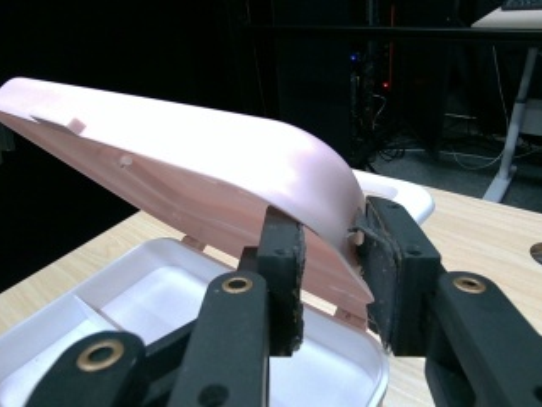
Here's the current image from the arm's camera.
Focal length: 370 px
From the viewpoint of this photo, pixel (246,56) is 1.50 m away.
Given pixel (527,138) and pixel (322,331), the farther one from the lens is pixel (527,138).
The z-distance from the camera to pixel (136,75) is 1.34 m.
